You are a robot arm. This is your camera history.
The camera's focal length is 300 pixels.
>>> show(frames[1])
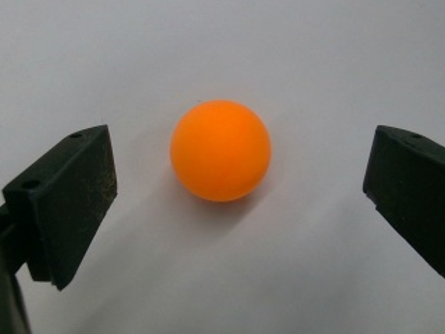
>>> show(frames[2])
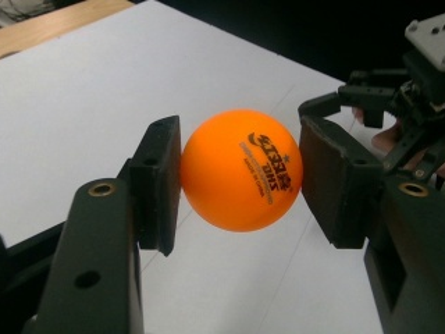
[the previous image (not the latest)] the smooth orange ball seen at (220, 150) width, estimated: 3.9 centimeters
